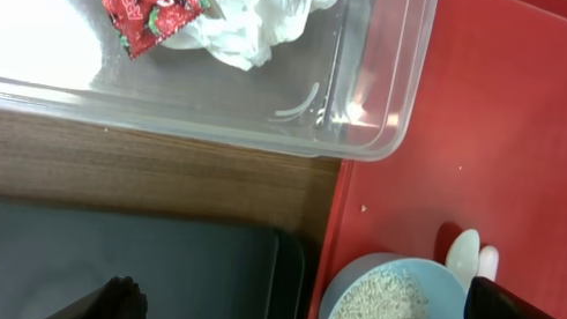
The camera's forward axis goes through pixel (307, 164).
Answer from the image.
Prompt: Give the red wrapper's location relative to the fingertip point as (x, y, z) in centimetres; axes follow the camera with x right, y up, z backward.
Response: (-8.4, 12.6, -11.5)

